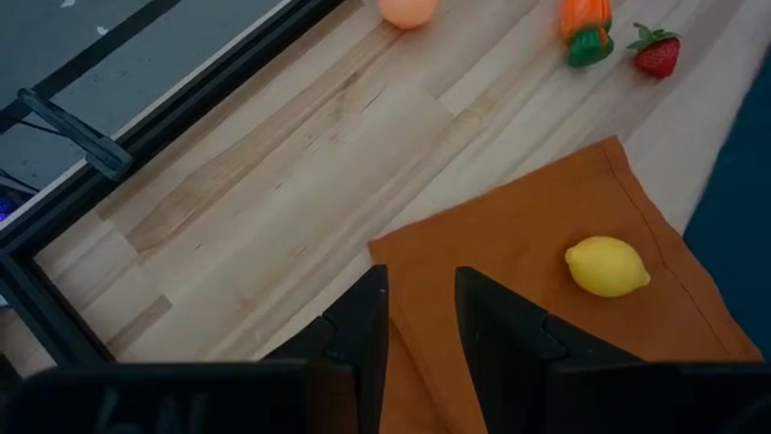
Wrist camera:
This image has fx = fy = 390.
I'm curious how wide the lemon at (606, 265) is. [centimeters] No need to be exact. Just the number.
5
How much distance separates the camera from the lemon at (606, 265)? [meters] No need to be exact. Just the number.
0.27
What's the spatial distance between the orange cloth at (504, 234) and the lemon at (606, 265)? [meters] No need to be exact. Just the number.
0.07
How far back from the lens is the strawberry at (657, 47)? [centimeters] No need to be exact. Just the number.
33
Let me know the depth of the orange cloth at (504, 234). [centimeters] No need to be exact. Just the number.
31
